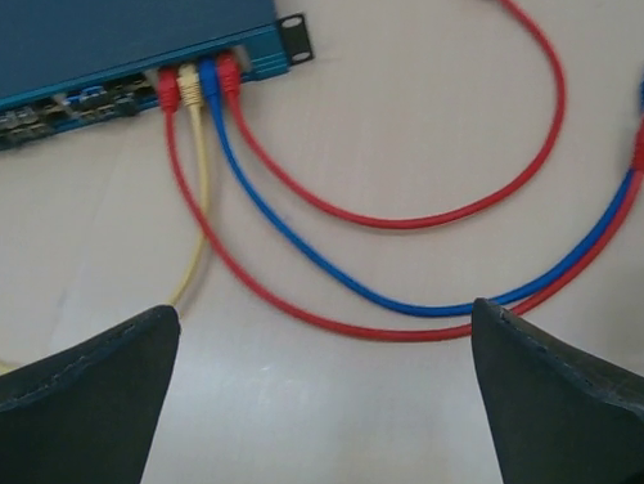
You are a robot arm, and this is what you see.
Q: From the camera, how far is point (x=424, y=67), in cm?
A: 35.5 cm
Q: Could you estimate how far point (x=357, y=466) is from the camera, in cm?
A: 25.9 cm
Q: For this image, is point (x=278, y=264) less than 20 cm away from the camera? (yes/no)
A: no
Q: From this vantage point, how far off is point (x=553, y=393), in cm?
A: 9.1 cm
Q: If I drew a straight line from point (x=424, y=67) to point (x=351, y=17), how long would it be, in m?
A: 0.076 m
